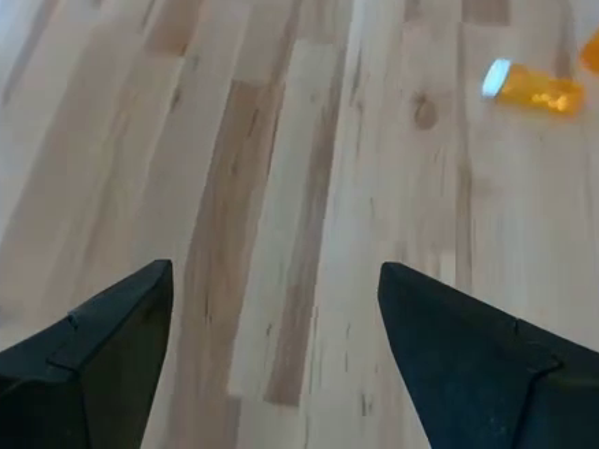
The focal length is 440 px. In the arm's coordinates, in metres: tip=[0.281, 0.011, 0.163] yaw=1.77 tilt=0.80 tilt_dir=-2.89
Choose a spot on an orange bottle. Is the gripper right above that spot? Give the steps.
Orange bottle: pixel (517, 85)
Where the gripper would land: (278, 366)
Gap right in the image ≈ 0.185 m
Gap up in the image ≈ 0.196 m
Image right, in the arm's axes = (cos(yaw), sin(yaw)) = (cos(1.77), sin(1.77)) = (-0.198, 0.980)
Image up, in the arm's axes = (-sin(yaw), cos(yaw)) = (-0.980, -0.198)
Move = gap right × image right + gap up × image up = 0.185 × (-0.198, 0.980) + 0.196 × (-0.980, -0.198) = (-0.229, 0.142) m
Goal = tip + move = (0.281, 0.011) + (-0.229, 0.142) = (0.052, 0.153) m
Distance to move = √((-0.229)² + 0.142²) = 0.269 m
Lined up (within 0.02 m)? 0.269 ≥ 0.02, so no
